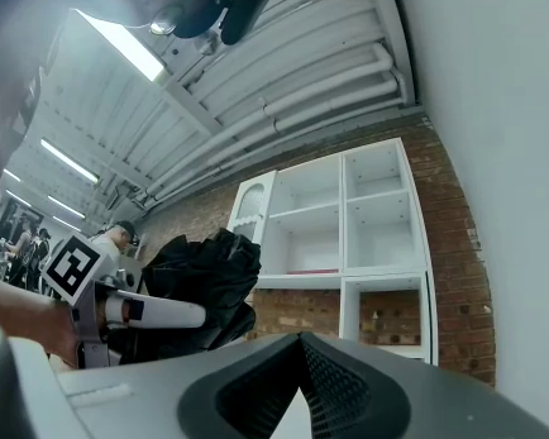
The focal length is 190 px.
pixel [253, 91] vs pixel [178, 138] farther:
pixel [178, 138]
straight-line distance pixel [214, 257] to pixel [386, 177]:
109 centimetres
pixel [278, 262] z distance from camera:
103 centimetres
sensor-to-pixel [386, 177] distance:
99 centimetres
farther item, pixel [246, 142] vs pixel [214, 257]:
pixel [246, 142]
pixel [253, 91] / pixel [178, 138] distance:
123 centimetres
pixel [333, 179] camera range:
112 centimetres
